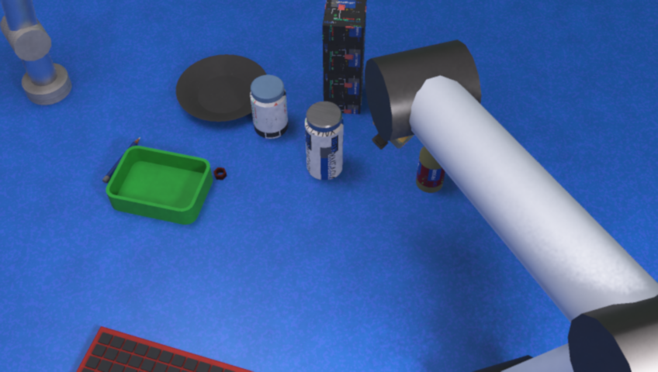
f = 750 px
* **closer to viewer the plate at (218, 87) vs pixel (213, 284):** Pixel (213, 284).
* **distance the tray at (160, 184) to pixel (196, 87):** 23 centimeters.
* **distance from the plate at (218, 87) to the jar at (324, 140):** 31 centimeters.
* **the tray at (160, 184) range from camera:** 126 centimeters.
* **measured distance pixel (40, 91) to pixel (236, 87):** 35 centimeters.
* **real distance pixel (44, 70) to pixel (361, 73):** 56 centimeters.
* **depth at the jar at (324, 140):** 118 centimeters.
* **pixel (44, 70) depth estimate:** 133 centimeters.
